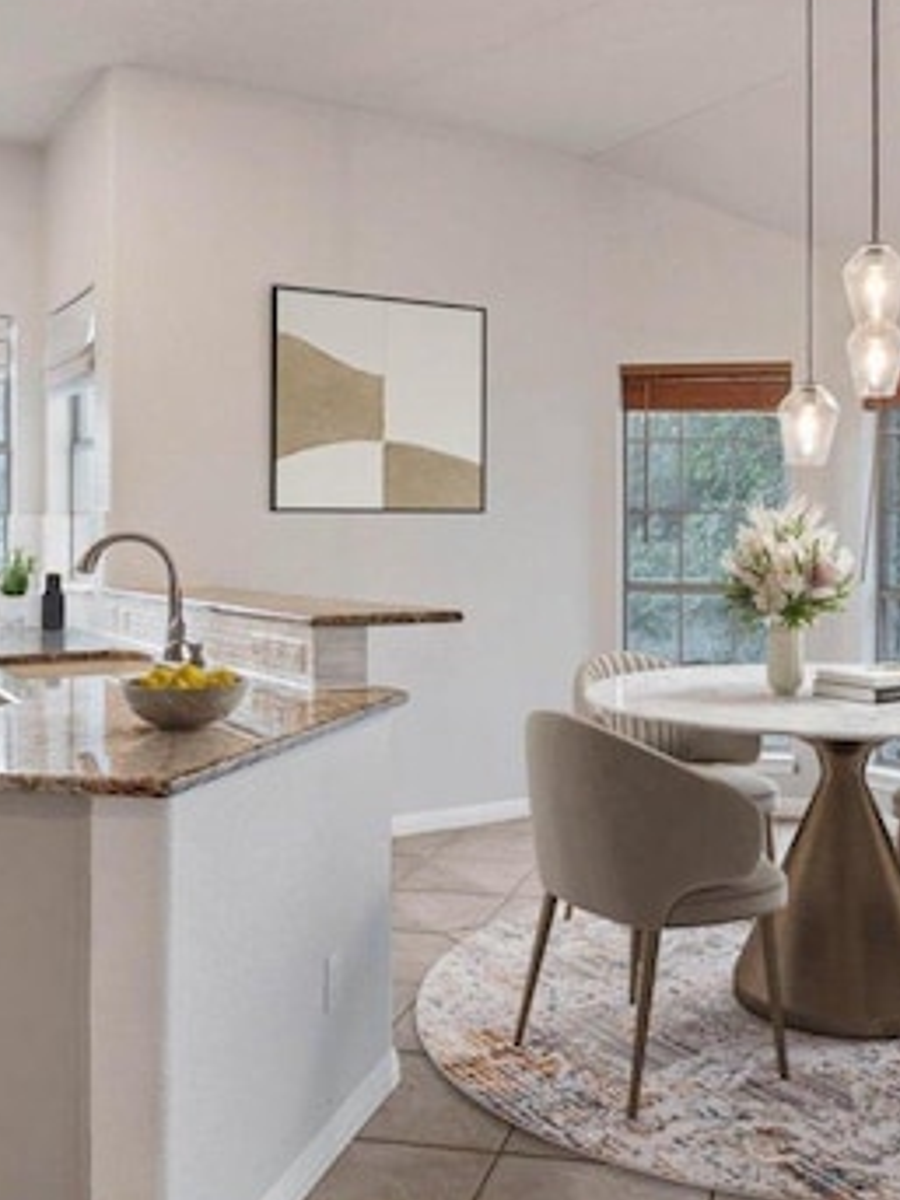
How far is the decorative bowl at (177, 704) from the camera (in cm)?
227.7
